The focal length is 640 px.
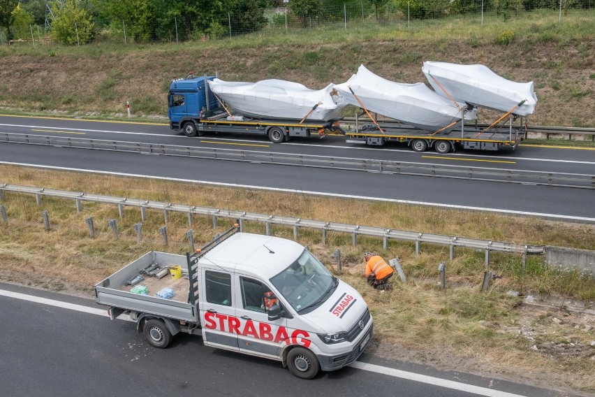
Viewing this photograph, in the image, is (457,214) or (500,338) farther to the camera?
(457,214)

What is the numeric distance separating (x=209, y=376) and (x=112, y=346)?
2120 millimetres

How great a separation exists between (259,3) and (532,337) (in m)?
45.5

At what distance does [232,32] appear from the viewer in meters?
50.2

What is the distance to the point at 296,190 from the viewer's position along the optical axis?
70.8 feet

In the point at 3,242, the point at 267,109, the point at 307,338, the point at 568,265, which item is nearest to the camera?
the point at 307,338

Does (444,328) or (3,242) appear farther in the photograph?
(3,242)

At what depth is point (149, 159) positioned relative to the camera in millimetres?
26969

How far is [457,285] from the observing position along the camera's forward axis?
13.1m

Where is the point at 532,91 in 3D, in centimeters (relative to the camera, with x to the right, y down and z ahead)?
(911, -413, 2478)

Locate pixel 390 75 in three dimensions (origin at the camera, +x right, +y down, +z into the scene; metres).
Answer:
(5.41, -7.15, 37.06)

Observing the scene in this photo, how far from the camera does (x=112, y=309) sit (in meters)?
11.0

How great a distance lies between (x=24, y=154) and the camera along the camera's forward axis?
29.1 metres

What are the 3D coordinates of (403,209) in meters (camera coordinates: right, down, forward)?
(3.03, 0.31, 18.31)

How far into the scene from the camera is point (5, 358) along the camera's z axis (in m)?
10.8

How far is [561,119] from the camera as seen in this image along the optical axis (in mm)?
30141

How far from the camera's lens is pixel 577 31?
116 feet

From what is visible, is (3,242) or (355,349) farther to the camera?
(3,242)

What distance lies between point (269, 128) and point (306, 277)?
777 inches

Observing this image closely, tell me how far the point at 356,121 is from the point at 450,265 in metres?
14.6

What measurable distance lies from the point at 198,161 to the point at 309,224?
11907 mm

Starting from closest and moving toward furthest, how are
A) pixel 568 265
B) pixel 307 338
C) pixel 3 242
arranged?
pixel 307 338
pixel 568 265
pixel 3 242

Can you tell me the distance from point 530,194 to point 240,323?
13102 millimetres
